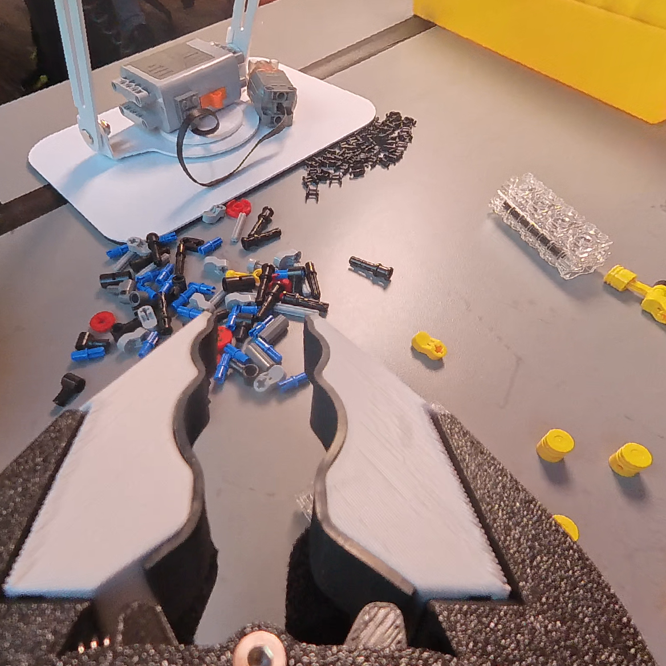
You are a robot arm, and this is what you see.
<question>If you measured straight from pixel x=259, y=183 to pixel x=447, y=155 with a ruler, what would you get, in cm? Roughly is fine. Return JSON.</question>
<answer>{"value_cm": 13}</answer>
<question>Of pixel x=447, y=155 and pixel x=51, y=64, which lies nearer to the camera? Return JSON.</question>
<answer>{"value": "pixel x=447, y=155"}</answer>
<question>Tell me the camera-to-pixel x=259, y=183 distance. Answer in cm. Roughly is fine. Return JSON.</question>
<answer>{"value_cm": 30}</answer>
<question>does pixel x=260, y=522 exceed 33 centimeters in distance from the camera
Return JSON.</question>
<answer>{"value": false}</answer>
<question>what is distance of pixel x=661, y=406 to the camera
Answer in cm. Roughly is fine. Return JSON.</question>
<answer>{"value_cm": 21}</answer>
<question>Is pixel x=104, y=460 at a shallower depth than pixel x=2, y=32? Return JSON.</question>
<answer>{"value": true}</answer>
